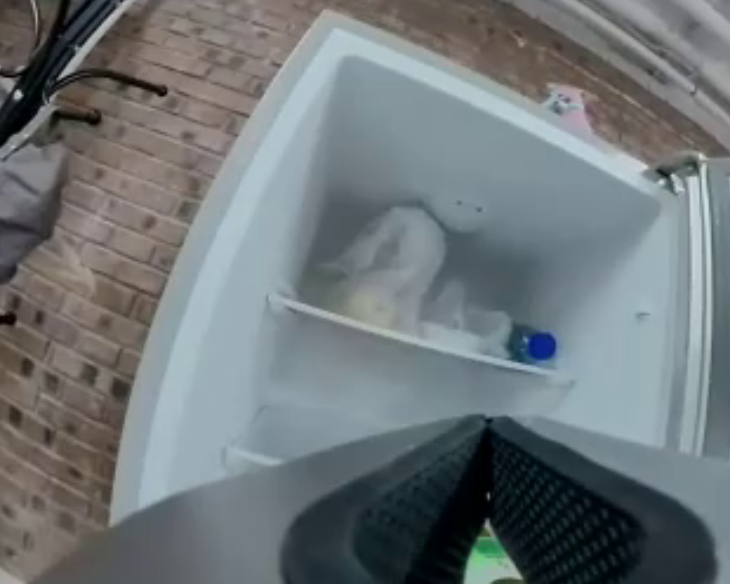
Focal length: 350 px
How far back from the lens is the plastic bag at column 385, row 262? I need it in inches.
21.1 inches
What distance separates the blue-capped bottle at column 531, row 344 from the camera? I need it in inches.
18.9 inches
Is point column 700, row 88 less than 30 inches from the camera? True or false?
False
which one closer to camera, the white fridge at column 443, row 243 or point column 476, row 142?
Point column 476, row 142
